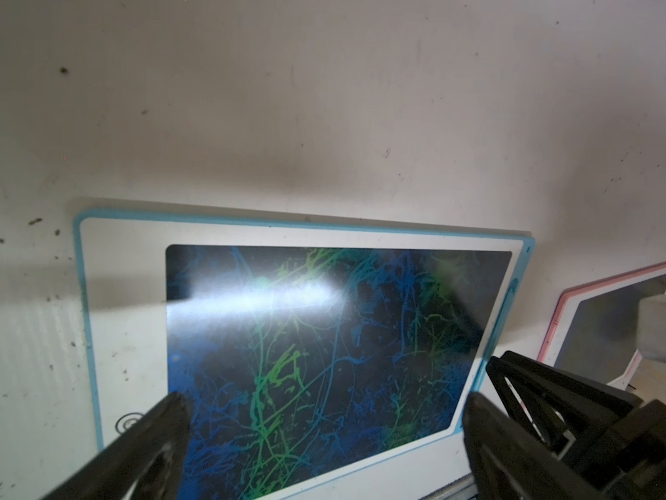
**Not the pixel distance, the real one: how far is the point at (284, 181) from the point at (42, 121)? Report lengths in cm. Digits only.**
8.6

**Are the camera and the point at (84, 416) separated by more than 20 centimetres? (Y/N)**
N

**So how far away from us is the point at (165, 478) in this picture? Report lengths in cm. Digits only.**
8.2

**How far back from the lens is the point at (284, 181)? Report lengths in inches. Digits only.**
5.2

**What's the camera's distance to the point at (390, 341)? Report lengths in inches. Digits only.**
7.8

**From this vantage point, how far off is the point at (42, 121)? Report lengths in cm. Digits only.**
9.0

